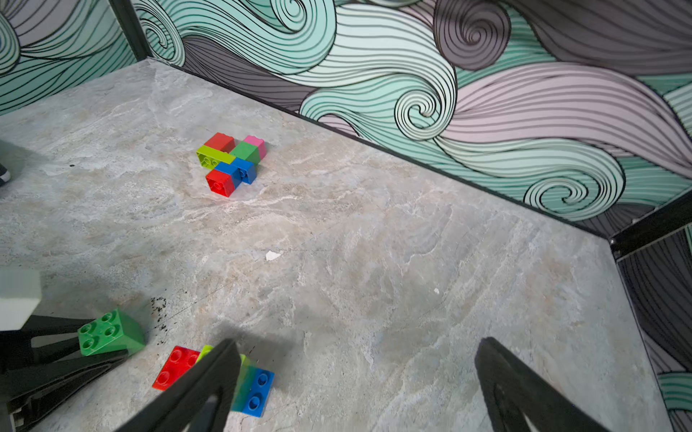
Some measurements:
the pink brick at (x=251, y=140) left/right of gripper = left
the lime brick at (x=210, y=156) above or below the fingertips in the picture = above
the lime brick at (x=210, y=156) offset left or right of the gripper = left by 245 mm
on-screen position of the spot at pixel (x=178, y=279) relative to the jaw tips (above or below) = above
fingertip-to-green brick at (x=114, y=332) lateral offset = left by 238 mm
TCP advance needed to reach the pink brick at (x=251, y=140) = 396 mm
